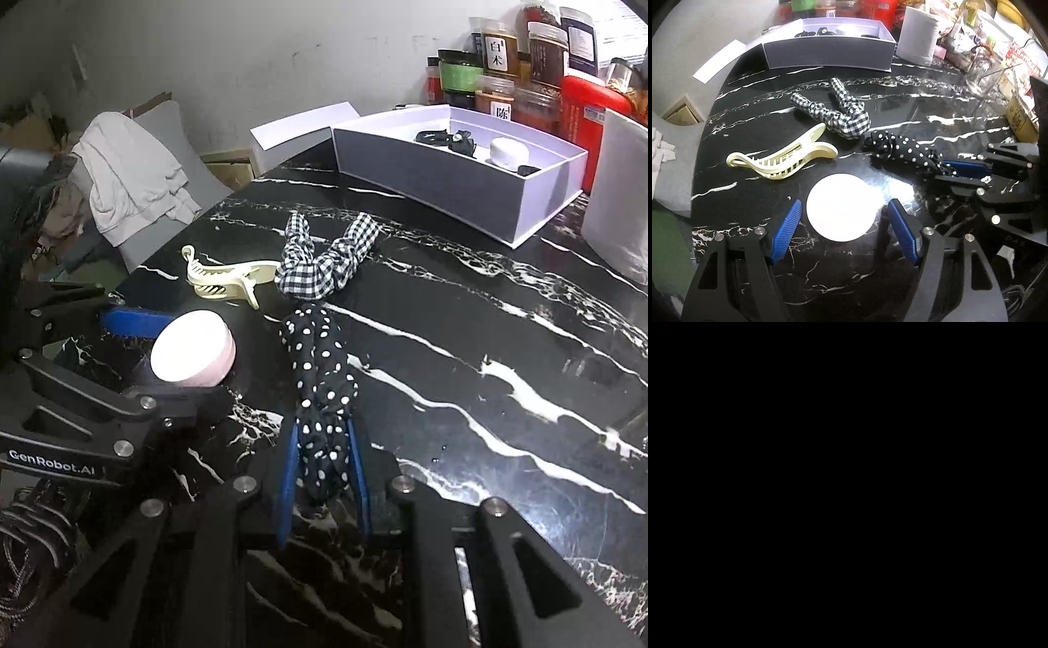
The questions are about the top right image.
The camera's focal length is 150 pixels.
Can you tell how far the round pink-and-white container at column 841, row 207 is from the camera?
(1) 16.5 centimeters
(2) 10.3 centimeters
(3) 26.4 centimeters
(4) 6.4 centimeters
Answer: (2) 10.3 centimeters
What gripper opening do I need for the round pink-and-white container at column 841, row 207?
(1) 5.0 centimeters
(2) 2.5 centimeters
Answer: (1) 5.0 centimeters
